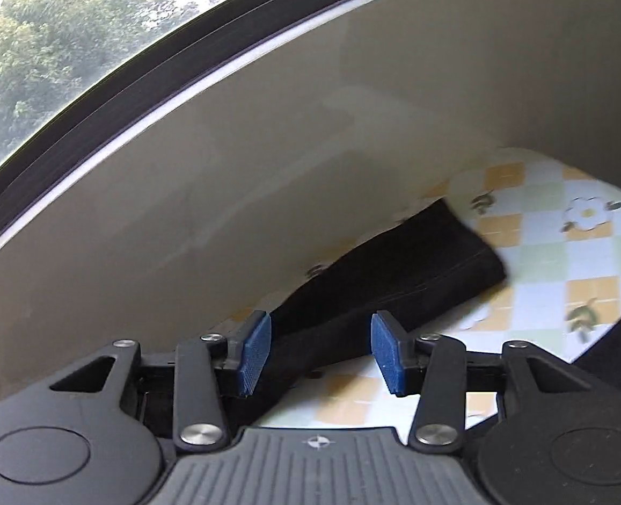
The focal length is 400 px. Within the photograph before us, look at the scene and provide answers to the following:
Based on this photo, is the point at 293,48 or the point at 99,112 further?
the point at 99,112

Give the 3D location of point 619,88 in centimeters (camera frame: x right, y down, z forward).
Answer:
(58.9, -29.5, 55.2)

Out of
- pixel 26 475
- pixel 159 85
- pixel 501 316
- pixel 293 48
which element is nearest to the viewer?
pixel 26 475

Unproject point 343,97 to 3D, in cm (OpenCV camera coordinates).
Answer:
(3.8, -17.5, 43.5)

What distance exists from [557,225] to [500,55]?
255 mm

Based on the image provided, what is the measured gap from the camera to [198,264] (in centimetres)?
48.5

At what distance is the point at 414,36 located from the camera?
0.420 metres

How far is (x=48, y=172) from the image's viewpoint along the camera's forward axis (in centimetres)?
46.9

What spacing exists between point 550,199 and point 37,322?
26.25 inches

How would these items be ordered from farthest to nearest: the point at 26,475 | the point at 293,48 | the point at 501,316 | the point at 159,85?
the point at 159,85
the point at 293,48
the point at 501,316
the point at 26,475

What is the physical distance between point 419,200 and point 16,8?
0.670 metres

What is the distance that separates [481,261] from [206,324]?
35.8cm

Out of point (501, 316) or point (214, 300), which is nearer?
point (501, 316)

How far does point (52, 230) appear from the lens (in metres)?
0.405

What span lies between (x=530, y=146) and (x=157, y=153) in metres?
0.530

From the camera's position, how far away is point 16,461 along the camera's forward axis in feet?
0.141

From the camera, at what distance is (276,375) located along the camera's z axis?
39.7 cm

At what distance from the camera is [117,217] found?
0.425m

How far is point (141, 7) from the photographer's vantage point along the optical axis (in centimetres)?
46.8

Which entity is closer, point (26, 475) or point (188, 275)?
point (26, 475)

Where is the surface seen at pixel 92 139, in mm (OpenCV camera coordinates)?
(-290, -143, 463)

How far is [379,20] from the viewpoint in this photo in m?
0.401

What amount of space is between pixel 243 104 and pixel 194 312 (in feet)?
0.900
